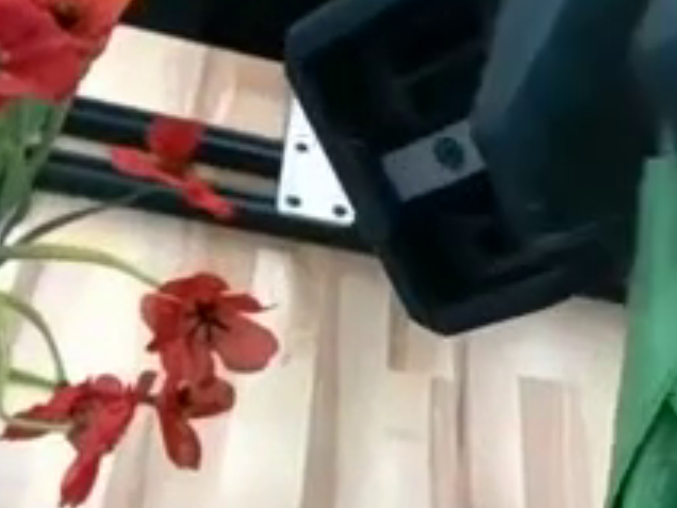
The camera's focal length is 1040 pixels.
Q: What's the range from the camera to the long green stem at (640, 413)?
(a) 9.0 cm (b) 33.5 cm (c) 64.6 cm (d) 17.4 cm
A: a
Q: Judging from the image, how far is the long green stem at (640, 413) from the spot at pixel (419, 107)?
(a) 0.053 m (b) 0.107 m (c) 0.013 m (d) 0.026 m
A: b
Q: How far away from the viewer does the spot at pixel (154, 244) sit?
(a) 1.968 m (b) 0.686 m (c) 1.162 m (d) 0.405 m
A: b
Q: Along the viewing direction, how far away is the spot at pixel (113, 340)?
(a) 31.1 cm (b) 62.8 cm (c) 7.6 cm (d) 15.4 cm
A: b
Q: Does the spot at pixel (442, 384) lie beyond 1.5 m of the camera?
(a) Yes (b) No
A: b
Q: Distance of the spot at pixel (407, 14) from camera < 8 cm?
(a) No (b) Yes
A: a
